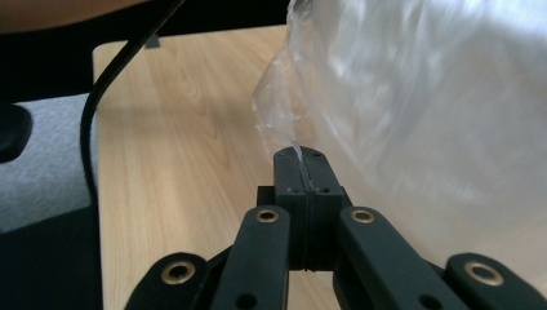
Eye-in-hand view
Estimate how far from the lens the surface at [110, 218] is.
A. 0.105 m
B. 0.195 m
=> B. 0.195 m
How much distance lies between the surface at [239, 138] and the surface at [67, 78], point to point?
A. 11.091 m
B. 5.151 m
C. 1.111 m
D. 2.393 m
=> C. 1.111 m
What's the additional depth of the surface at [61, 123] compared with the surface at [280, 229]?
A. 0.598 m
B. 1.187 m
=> B. 1.187 m
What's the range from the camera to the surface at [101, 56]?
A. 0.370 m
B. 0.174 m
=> A. 0.370 m
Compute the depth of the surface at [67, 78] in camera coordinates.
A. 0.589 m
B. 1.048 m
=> B. 1.048 m
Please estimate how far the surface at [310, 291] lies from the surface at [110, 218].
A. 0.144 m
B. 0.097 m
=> A. 0.144 m
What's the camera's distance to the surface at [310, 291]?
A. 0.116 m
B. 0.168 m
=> B. 0.168 m
